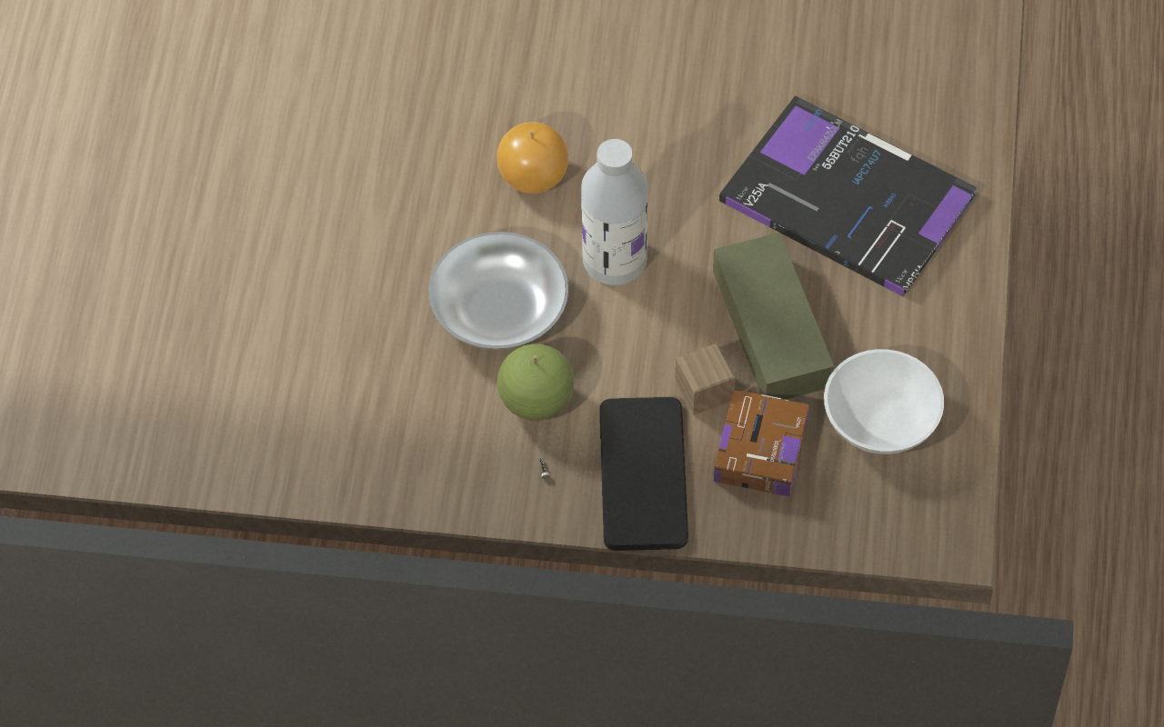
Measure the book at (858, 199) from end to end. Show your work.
True span ≈ 19.4 cm
Endpoints: (755, 146), (941, 242)
Span in the image = √((941 − 755)² + (242 − 146)²) = 209 px
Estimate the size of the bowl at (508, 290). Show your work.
True span ≈ 12.3 cm
Endpoints: (428, 290), (567, 290)
Span in the image = 567 − 428 = 139 px
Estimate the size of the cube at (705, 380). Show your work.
True span ≈ 5.1 cm
Endpoints: (695, 352), (715, 406)
Span in the image = √((715 − 695)² + (406 − 352)²) = 58 px
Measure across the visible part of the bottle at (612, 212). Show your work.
True span ≈ 5.6 cm
Endpoints: (582, 212), (647, 212)
Span in the image = 647 − 582 = 65 px
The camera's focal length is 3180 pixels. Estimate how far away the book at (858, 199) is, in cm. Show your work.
Depth = focal length × true span ÷ span in the image = 3180 × 19.4 ÷ 209 = 295.2 cm
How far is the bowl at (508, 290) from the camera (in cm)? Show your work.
Depth = focal length × true span ÷ span in the image = 3180 × 12.3 ÷ 139 = 281.4 cm
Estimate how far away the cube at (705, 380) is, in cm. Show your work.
Depth = focal length × true span ÷ span in the image = 3180 × 5.1 ÷ 58 = 279.6 cm
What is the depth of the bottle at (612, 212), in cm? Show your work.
Depth = focal length × true span ÷ span in the image = 3180 × 5.6 ÷ 65 = 274.0 cm
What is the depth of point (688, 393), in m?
2.752
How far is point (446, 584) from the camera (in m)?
2.039
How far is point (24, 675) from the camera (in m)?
2.223
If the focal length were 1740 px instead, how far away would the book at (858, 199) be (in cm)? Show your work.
Depth = focal length × true span ÷ span in the image = 1740 × 19.4 ÷ 209 = 161.5 cm
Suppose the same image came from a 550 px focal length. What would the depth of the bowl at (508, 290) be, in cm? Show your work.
Depth = focal length × true span ÷ span in the image = 550 × 12.3 ÷ 139 = 48.7 cm
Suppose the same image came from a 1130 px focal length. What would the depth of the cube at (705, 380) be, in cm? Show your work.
Depth = focal length × true span ÷ span in the image = 1130 × 5.1 ÷ 58 = 99.4 cm
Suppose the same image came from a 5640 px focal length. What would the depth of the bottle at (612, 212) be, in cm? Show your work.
Depth = focal length × true span ÷ span in the image = 5640 × 5.6 ÷ 65 = 485.9 cm
